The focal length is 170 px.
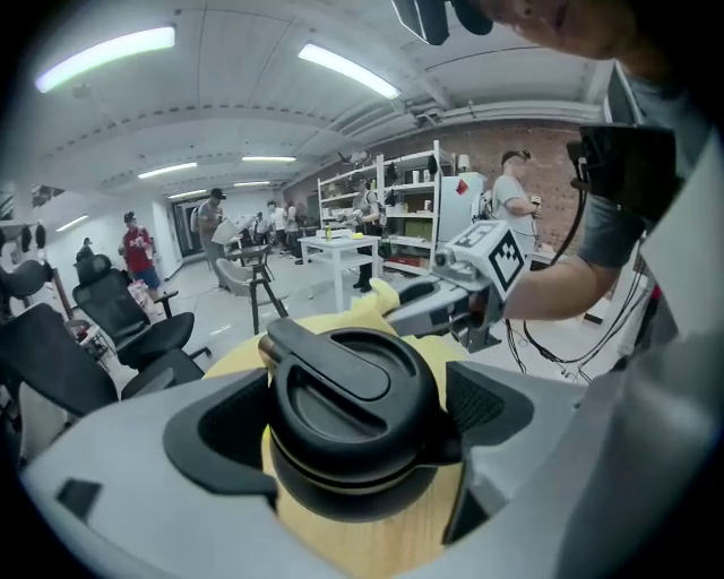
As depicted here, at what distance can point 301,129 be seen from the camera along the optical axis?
2.686 metres

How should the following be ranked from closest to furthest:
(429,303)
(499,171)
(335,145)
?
(429,303)
(499,171)
(335,145)

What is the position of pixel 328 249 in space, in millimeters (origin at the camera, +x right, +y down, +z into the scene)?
(-276, -316, 1486)

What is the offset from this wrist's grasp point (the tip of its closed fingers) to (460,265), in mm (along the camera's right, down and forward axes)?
(110, -76, 72)

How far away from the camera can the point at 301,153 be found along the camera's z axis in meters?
3.912

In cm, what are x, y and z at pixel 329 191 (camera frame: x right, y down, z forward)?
(-75.2, -234.3, 395.6)

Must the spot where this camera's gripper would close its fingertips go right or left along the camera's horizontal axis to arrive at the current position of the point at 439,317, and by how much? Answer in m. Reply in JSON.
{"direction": "right", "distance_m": 0.075}

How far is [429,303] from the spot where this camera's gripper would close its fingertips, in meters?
0.095

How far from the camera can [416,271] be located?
2618mm

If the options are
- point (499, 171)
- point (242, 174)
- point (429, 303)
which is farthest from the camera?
point (242, 174)

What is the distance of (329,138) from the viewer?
3.198 metres

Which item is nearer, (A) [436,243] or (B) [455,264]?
(B) [455,264]

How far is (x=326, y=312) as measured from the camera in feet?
6.493

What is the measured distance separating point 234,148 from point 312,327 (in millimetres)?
4909

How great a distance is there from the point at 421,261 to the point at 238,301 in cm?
294.7

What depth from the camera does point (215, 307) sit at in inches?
84.55

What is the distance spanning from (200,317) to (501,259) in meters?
2.995

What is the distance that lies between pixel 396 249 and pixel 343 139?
115.32 inches

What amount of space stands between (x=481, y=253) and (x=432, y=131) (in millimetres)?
3479

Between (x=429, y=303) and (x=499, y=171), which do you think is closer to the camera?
(x=429, y=303)

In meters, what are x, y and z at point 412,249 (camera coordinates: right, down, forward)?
(0.920, -0.624, 2.895)

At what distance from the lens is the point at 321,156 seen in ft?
14.026

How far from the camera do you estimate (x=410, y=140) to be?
99.84 inches

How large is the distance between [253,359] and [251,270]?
1.464 metres

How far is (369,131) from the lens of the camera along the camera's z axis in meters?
2.609

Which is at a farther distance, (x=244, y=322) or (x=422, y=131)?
(x=422, y=131)

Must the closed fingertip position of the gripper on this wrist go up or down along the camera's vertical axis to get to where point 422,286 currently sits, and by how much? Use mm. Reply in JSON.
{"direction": "up", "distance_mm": 51}
